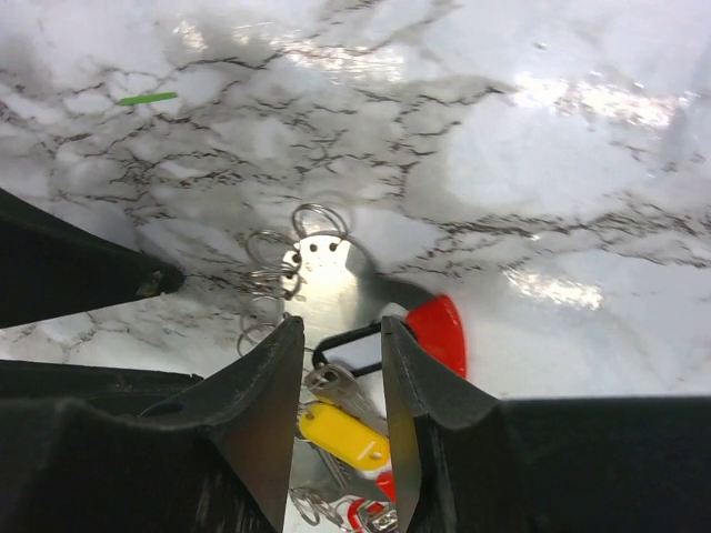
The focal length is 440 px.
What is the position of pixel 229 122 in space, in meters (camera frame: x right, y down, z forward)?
(-0.052, -0.059, 0.174)

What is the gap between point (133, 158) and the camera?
0.190m

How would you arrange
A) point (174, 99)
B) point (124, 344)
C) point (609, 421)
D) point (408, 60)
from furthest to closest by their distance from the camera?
1. point (124, 344)
2. point (174, 99)
3. point (408, 60)
4. point (609, 421)

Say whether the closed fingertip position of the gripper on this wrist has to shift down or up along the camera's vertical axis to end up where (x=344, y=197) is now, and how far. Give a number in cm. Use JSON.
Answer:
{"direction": "up", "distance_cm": 4.8}

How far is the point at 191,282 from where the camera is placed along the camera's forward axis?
0.207 metres

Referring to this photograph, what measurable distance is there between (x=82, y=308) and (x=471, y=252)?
0.548 ft

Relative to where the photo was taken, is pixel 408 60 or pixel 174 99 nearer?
pixel 408 60

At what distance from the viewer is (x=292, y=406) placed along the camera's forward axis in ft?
0.406

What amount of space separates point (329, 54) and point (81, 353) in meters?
0.209

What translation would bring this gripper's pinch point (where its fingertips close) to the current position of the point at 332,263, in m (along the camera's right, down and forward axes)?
(-0.005, -0.022, 0.037)

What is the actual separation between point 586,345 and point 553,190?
65 mm

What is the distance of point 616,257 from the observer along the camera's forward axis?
0.158 metres

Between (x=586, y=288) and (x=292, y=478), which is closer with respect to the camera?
(x=586, y=288)

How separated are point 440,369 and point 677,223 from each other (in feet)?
0.372

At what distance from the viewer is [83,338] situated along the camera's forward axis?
23.7 centimetres

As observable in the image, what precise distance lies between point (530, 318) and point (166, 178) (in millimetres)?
165

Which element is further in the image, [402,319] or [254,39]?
[402,319]

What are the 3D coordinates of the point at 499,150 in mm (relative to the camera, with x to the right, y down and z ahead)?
(50, -42, 155)

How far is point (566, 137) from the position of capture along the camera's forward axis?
14.8 centimetres

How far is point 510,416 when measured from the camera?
34 millimetres

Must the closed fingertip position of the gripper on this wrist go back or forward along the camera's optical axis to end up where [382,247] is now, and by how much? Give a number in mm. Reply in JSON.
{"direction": "forward", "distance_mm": 29}

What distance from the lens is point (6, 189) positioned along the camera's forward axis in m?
0.213

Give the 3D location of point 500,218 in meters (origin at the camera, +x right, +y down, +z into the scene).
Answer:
(0.053, -0.019, 0.163)

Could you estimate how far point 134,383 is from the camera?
0.469 feet

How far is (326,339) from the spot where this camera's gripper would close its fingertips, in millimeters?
52

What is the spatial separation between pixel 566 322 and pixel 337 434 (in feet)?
0.376

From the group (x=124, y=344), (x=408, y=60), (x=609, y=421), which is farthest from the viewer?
(x=124, y=344)
